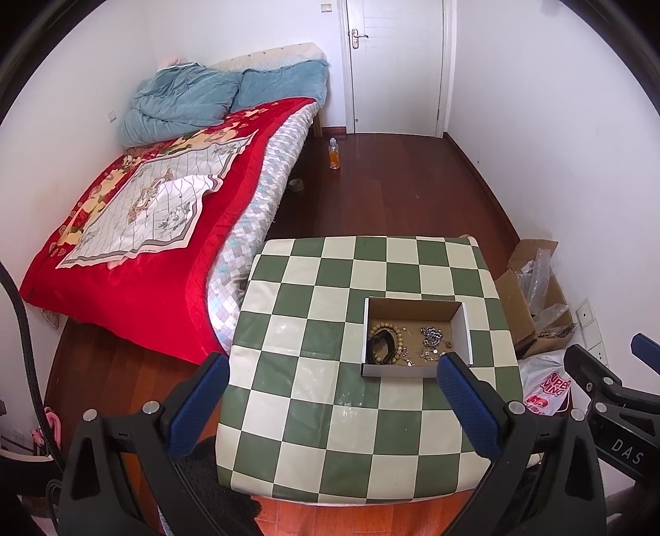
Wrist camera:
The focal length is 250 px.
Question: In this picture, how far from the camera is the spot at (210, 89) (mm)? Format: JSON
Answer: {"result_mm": 1325}

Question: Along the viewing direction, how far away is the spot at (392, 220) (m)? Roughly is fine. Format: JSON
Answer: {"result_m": 1.32}

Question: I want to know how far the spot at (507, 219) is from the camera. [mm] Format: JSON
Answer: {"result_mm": 1196}

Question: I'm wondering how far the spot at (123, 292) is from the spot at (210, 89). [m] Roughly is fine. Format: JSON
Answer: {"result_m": 1.69}

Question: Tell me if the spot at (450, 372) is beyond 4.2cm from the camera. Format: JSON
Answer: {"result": true}

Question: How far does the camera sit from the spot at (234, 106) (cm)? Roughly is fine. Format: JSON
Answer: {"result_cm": 153}

